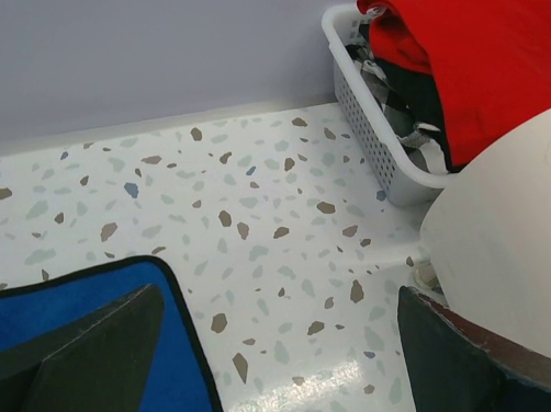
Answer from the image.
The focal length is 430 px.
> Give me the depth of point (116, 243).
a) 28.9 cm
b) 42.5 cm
b
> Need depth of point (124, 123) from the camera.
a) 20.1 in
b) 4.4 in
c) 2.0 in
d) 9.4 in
a
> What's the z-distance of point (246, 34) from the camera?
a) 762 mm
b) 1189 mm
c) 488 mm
c
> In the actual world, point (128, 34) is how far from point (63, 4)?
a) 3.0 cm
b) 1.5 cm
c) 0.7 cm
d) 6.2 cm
d
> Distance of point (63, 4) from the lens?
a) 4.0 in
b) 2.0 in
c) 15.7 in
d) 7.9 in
c
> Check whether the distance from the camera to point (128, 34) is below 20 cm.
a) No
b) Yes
a
